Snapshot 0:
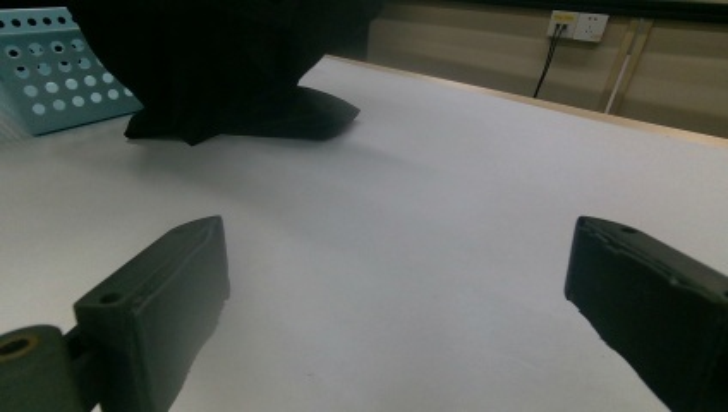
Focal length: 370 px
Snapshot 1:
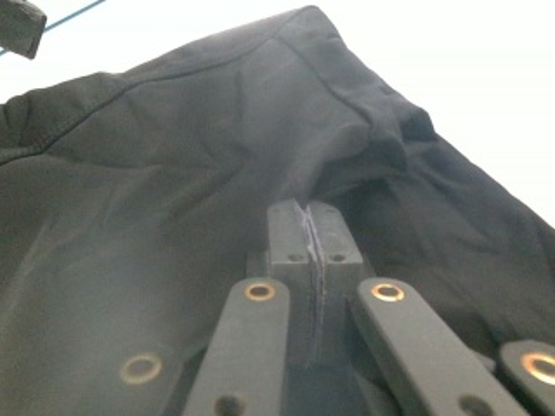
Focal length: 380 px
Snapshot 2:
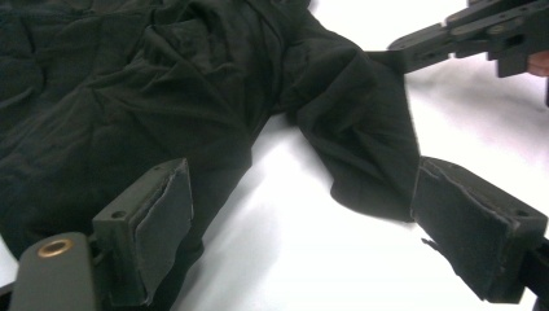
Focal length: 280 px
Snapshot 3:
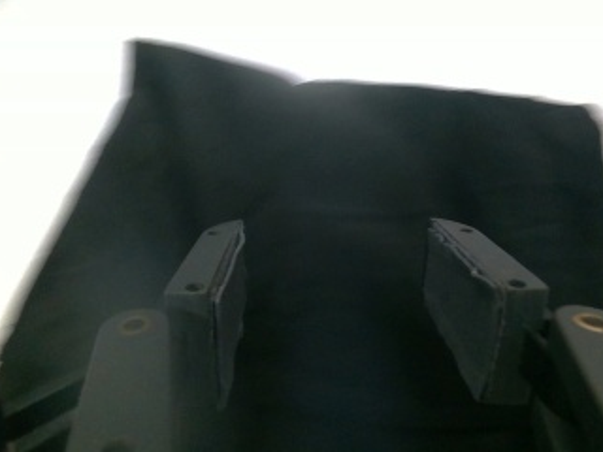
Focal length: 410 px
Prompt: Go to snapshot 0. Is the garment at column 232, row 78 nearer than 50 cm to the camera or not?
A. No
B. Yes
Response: B

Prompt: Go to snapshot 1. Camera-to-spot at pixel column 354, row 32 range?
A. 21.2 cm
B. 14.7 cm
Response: A

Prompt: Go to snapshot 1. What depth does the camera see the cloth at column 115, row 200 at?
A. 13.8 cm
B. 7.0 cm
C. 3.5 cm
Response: A

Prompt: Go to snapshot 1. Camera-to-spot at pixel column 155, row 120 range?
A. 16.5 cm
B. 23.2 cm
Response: A

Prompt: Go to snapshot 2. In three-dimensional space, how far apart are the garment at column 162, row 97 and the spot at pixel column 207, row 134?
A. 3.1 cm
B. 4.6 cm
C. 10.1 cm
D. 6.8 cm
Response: A

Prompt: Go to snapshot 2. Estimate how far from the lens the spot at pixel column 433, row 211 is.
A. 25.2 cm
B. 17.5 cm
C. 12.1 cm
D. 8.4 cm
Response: D

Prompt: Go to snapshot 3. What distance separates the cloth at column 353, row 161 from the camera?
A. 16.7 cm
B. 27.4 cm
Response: A

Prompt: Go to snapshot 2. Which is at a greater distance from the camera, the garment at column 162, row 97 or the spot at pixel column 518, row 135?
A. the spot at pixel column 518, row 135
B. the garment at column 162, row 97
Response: A

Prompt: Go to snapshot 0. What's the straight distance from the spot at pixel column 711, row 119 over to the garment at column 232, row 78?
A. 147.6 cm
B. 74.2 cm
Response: A

